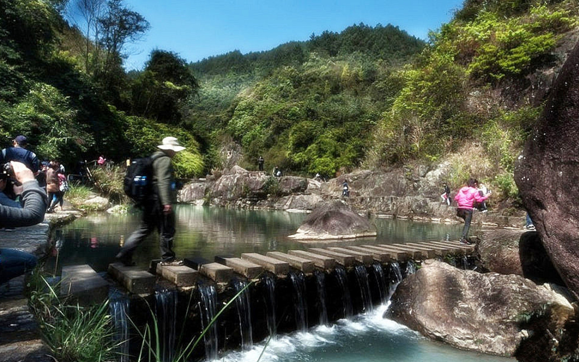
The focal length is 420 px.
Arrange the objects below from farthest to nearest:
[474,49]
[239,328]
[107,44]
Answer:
[107,44] → [474,49] → [239,328]

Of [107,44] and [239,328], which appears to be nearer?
[239,328]

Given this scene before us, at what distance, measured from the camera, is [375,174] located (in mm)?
25291

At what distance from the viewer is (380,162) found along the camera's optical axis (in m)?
26.7

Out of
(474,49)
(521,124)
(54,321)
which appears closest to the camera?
(54,321)

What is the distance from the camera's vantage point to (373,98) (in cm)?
4573

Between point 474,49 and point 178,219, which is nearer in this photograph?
point 178,219

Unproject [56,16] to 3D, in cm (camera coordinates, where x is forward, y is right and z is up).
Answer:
(2186, -1208, 853)

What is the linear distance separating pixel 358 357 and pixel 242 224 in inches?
413

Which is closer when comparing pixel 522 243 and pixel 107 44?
pixel 522 243

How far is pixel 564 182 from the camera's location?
412 centimetres

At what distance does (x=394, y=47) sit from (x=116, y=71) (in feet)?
172

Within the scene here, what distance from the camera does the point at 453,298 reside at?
18.1 feet

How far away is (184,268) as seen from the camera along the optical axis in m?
5.09

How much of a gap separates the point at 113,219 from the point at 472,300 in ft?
38.4

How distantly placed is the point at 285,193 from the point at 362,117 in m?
16.6

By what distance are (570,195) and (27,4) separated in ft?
70.6

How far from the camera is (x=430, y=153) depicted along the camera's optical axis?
24.0 metres

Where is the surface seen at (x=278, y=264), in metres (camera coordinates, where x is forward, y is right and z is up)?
(5.73, -0.15, -1.14)

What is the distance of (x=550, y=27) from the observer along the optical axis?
22.9 metres

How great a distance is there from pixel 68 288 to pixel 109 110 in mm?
23733

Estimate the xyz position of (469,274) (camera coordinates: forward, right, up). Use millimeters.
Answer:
(5781, 2469, -1277)

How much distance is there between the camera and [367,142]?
34448mm
